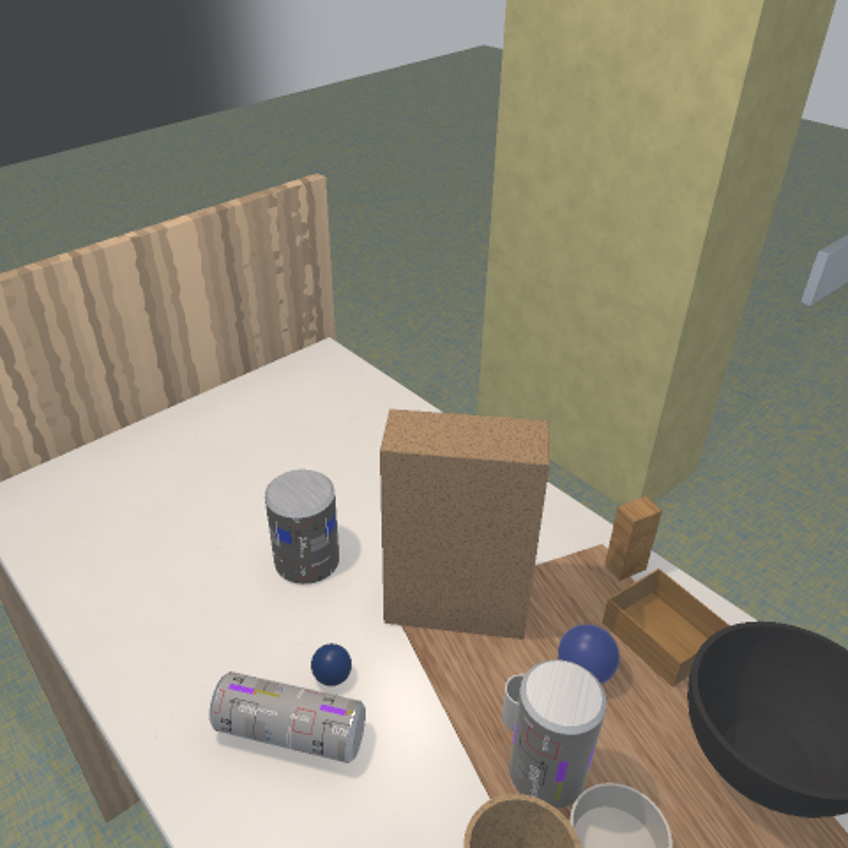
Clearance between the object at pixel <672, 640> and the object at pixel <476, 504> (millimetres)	79
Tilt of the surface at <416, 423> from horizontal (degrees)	0
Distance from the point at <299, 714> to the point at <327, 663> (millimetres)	68
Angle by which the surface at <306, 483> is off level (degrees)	0
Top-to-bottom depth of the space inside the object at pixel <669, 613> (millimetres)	36
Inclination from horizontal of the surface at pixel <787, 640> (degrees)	84
